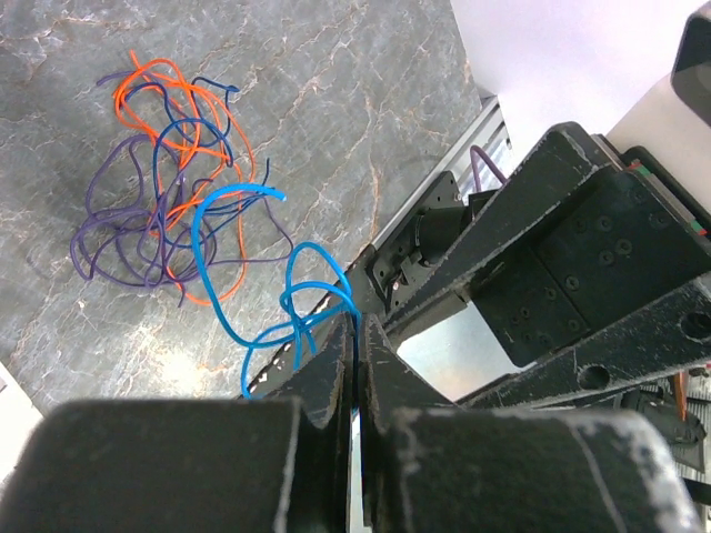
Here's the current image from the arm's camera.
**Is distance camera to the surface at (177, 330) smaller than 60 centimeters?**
Yes.

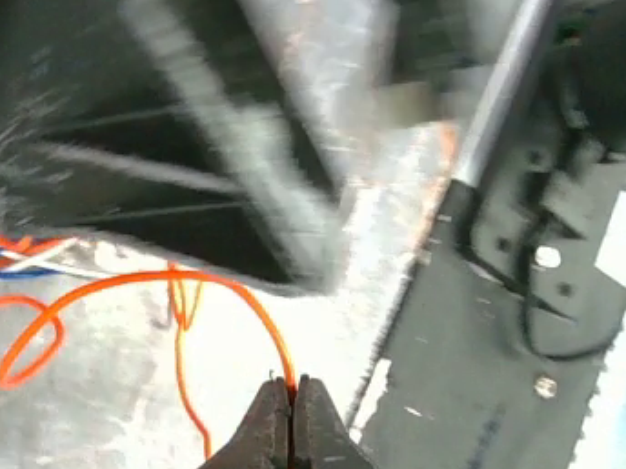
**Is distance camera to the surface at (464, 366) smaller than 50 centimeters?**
Yes.

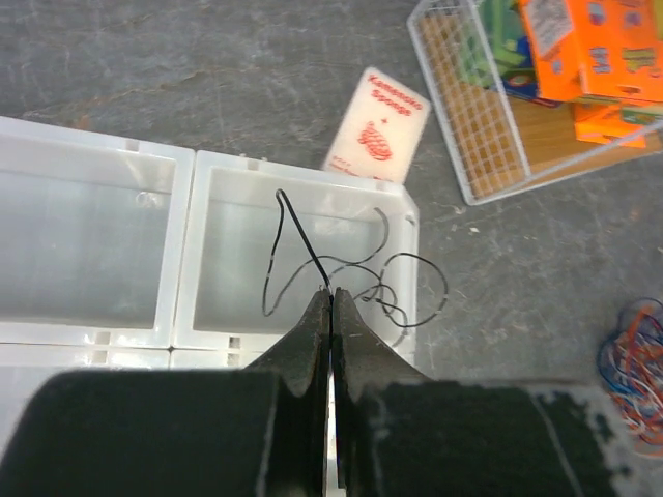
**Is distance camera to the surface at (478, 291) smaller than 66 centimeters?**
Yes.

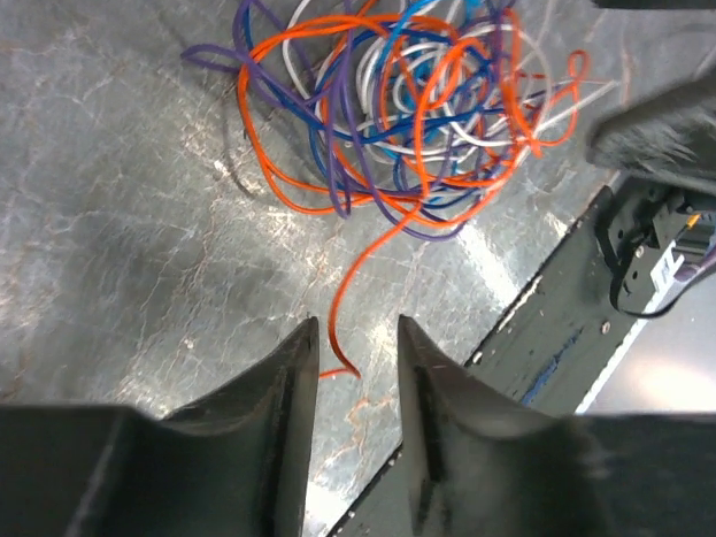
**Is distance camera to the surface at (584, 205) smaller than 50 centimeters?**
Yes.

